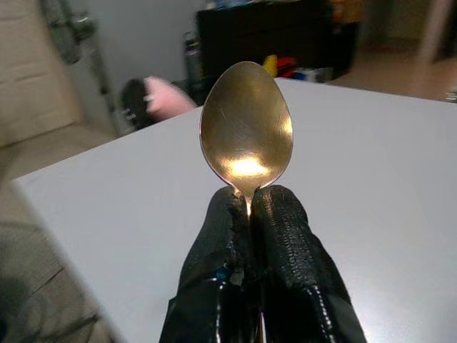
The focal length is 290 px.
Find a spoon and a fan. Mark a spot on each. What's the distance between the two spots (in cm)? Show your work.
Spoon: pixel (246, 142), depth ~ 11.9 cm
Fan: pixel (33, 289), depth ~ 88.9 cm
Difference in the image plane ~ 70.9 cm
Depth difference = 88.9 - 11.9 = 77.0 cm
Total distance = sqrt(difference in the image plane**2 + depth difference**2) = sqrt(70.9**2 + 77.0**2) = 104.7 cm
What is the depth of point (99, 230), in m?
0.35
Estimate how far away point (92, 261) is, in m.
0.31
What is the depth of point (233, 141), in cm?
11.9
